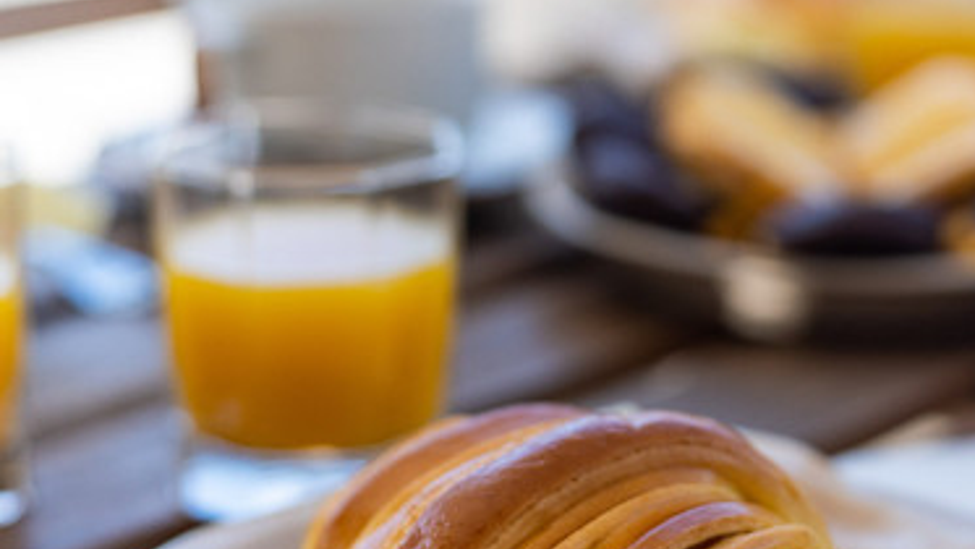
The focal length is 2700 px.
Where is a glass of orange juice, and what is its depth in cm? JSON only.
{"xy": [301, 294], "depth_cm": 66.4}
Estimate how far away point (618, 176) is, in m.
0.829
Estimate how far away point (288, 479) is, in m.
0.676
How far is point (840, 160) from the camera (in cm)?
89.0
